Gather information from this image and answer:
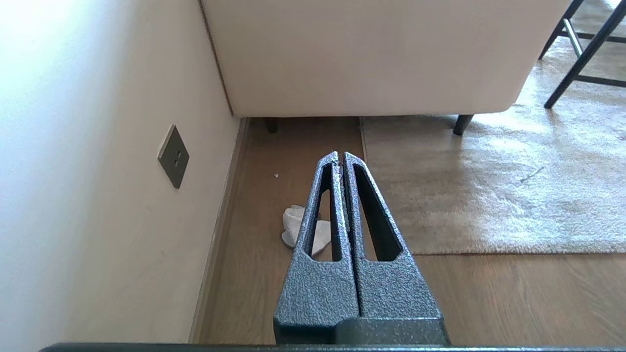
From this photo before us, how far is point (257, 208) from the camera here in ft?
3.062

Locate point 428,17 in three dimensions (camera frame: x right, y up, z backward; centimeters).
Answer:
(26.9, 38.1, -73.2)

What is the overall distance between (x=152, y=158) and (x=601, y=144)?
1333 mm

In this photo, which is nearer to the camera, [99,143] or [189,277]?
[99,143]

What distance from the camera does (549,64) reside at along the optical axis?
4.447ft

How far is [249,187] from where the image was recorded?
3.230ft

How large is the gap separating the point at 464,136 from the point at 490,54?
33.9cm

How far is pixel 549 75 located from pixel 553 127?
0.346 metres

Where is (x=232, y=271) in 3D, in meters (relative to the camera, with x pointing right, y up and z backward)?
(-0.204, -0.228, -0.812)

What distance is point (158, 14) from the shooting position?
52.1 cm

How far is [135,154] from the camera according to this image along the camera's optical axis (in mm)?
452

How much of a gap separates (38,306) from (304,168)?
78.0 cm

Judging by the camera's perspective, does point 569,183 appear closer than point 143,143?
No

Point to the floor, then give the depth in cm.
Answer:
(488, 294), 76.4 cm

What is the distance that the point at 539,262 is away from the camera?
808mm

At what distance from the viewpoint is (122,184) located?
42.3 cm

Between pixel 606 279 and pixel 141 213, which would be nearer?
pixel 141 213

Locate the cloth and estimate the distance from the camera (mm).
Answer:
(292, 223), 806 mm

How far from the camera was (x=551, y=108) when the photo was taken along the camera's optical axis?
46.10 inches
